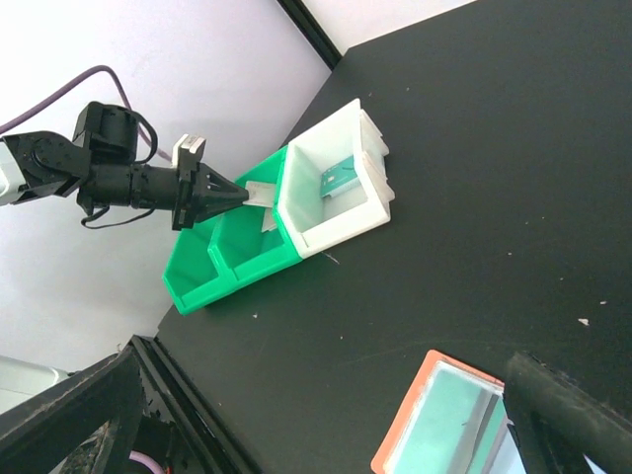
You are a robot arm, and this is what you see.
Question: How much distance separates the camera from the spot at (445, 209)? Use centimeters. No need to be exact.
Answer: 40 cm

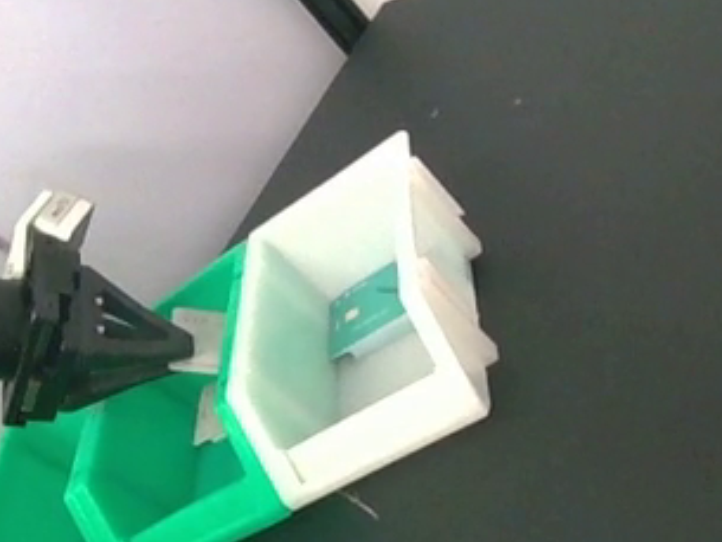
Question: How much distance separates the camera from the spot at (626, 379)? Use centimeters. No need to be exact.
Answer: 41 cm

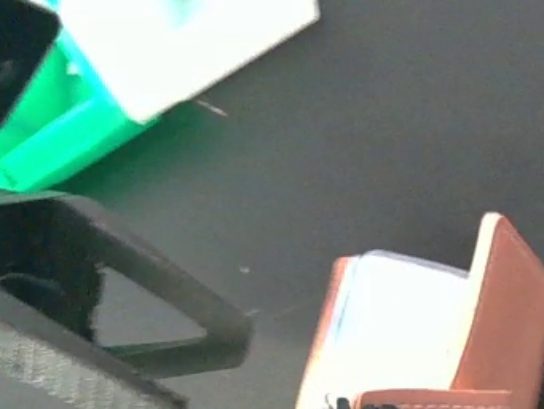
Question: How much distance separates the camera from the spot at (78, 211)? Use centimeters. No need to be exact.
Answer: 21 cm

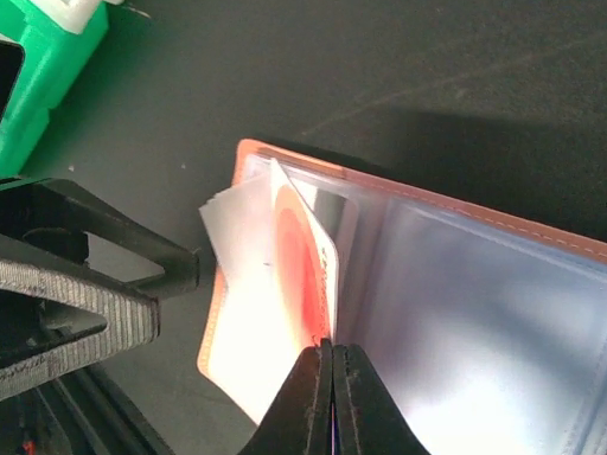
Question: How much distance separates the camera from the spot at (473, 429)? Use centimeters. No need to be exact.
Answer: 12 cm

